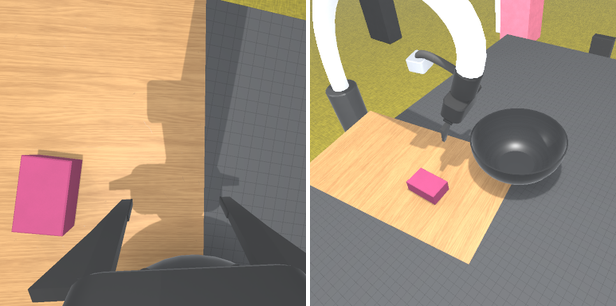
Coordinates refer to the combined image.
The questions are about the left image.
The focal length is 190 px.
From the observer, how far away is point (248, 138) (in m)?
0.205

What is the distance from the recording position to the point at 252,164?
0.205 metres

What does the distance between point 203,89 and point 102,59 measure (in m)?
0.112

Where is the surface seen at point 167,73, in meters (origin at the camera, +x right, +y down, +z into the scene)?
(0.017, -0.086, 0.206)

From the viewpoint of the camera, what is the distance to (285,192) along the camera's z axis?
8.04 inches

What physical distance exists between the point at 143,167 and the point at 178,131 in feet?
0.180

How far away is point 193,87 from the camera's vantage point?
0.205 metres

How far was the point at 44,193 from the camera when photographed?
181 mm

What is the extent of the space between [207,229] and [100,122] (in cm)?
16.5

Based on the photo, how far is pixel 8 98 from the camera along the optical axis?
0.209m

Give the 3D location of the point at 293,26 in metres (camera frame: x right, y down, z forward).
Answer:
(0.162, -0.145, 0.203)

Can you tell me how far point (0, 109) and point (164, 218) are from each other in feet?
0.663

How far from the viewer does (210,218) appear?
20.6 cm

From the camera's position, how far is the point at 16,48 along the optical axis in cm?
20.8

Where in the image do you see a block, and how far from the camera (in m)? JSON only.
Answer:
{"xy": [46, 195], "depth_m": 0.181}
